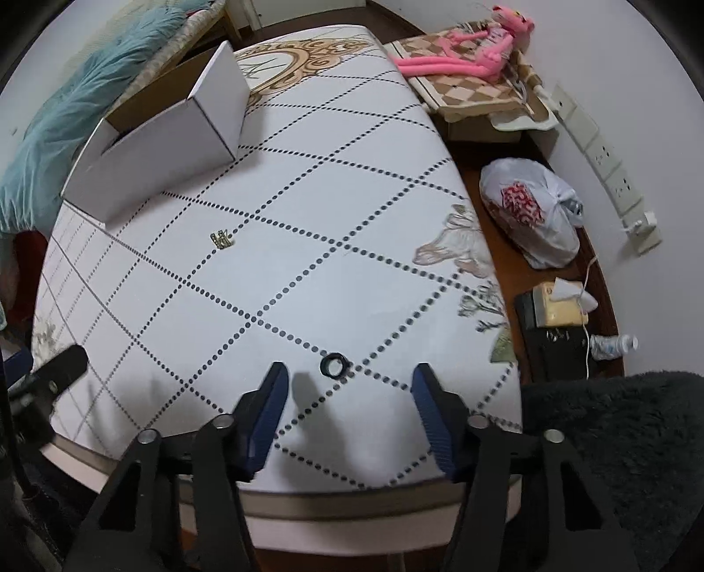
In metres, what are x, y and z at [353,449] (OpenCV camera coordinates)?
(0.001, 0.073, 0.118)

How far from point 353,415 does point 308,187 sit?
0.134 meters

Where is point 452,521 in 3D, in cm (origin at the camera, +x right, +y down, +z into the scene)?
(5.4, 11.7, 9.9)

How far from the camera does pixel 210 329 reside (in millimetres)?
143

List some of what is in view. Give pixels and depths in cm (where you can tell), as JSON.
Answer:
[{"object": "bottle", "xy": [614, 346]}, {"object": "pink plush toy", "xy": [475, 48]}, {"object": "tissue pack", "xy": [559, 303], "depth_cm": 43.9}, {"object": "white plastic bag", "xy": [533, 211], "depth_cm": 41.3}, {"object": "black ring", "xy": [334, 365]}]

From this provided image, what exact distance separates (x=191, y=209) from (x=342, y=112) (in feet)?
0.453

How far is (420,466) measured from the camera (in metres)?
0.111

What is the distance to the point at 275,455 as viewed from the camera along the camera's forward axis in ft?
0.397

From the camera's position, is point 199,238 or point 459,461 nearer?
point 459,461

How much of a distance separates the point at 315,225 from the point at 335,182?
3.3cm

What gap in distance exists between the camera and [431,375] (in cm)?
10.1

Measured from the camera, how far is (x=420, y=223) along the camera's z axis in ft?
0.470

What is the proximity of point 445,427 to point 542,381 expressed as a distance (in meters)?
0.564

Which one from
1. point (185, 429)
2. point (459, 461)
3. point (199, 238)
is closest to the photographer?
point (459, 461)

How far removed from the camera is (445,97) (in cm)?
46.8

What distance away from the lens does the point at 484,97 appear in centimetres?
44.4

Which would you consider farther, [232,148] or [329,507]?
[232,148]

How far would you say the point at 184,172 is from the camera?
171 millimetres
